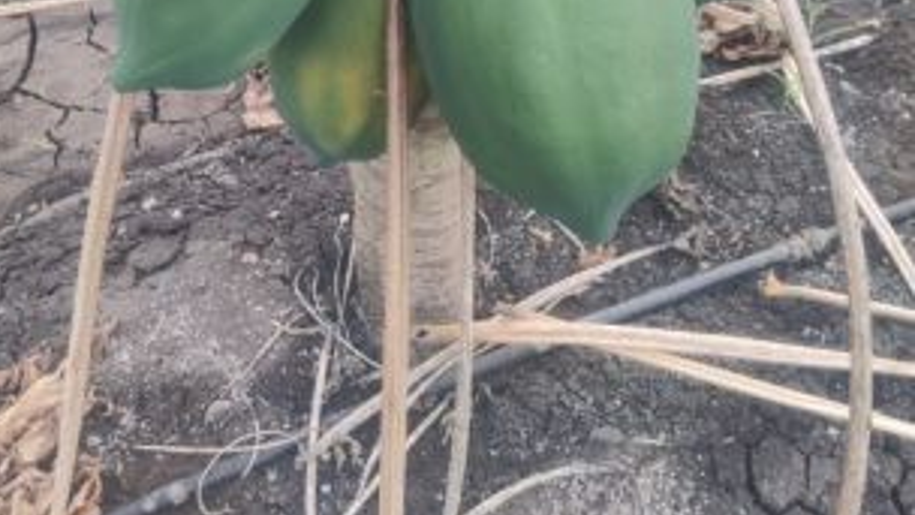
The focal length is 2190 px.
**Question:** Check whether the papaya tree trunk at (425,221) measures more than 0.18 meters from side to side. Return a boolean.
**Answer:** False

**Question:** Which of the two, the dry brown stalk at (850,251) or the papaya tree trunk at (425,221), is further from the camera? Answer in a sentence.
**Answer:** That's the papaya tree trunk.

